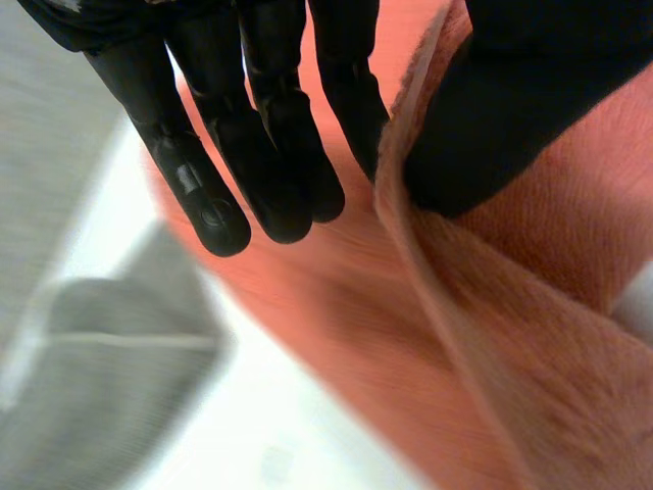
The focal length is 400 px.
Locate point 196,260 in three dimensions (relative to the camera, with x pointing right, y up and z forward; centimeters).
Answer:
(-10.5, -1.0, 32.0)

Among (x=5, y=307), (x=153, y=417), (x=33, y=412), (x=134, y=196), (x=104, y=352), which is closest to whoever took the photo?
(x=153, y=417)

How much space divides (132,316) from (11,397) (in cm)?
43.2

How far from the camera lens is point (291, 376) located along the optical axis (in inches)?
8.54

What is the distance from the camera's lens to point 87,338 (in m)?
0.350

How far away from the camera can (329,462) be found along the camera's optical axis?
0.605 feet

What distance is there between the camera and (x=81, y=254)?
56.6cm

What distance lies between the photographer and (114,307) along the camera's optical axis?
13.58 inches

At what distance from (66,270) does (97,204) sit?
0.108 meters

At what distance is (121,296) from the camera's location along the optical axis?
1.144 ft

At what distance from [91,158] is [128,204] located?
7.40 inches

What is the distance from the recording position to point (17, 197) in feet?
1.852

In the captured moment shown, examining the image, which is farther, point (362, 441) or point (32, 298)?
point (32, 298)

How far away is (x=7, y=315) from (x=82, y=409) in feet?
1.292

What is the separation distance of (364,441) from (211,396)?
112 mm

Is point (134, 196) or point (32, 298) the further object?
point (32, 298)

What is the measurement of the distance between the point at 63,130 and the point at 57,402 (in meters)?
0.419

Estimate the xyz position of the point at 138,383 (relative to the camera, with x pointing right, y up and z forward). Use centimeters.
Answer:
(-13.5, -9.6, 28.4)

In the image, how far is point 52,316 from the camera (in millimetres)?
495

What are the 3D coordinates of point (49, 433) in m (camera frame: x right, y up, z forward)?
(-0.222, -0.148, 0.317)

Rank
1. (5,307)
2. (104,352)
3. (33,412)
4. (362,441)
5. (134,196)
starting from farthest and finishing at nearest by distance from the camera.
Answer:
(5,307) → (134,196) → (33,412) → (104,352) → (362,441)

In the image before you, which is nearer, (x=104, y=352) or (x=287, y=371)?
(x=287, y=371)

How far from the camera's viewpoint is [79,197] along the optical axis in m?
0.614
